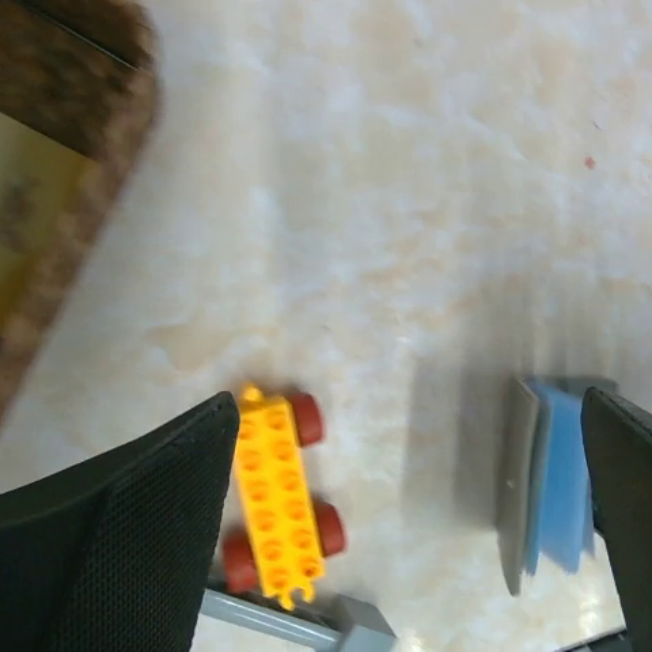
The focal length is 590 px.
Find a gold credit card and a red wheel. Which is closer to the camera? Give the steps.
Gold credit card: pixel (2, 197), depth ~ 25.2 cm
Red wheel: pixel (304, 408), depth ~ 29.6 cm
Comparison: 25.2 < 29.6
Closer: gold credit card
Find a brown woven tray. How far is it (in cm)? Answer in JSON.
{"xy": [49, 60], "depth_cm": 25.5}
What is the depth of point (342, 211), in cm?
31.6
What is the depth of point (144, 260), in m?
0.279
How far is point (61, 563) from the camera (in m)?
0.071
